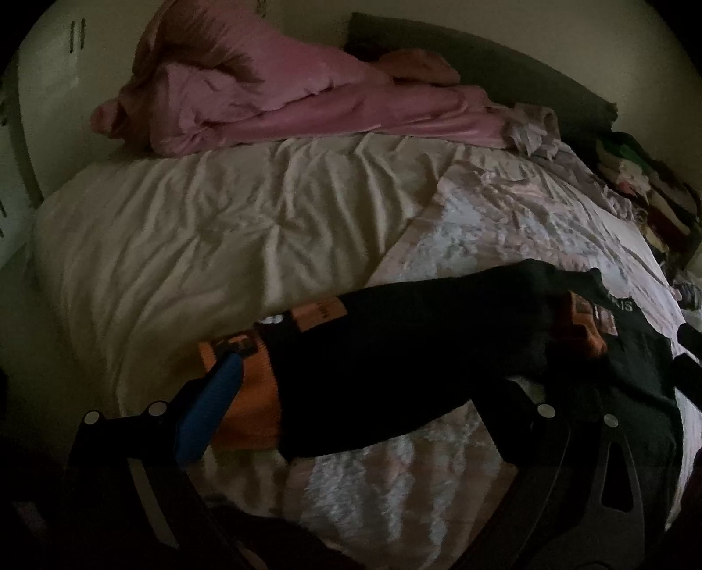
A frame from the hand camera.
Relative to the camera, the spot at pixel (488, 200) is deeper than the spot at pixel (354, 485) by 29 centimetres.
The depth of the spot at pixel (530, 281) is 26 centimetres.
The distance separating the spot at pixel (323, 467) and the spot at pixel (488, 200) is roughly 47 centimetres.
